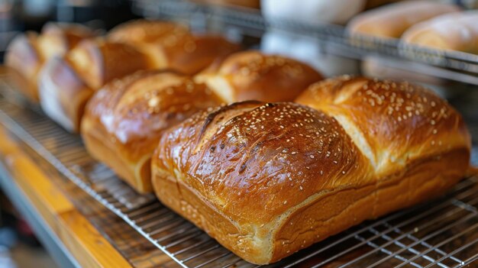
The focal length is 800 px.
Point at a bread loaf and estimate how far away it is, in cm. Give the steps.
Pixel: (309, 164)
Opposite edges: (156, 192), (467, 132)
Apparent size = √((467 − 156)² + (192 − 132)²) = 317 px
Actual size ≈ 22.0 cm
Depth = focal length × actual size / apparent size = 800 × 22.0 / 317 = 55.5 cm
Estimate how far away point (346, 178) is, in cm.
54.8
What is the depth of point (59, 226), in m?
0.617
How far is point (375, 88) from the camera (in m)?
0.611
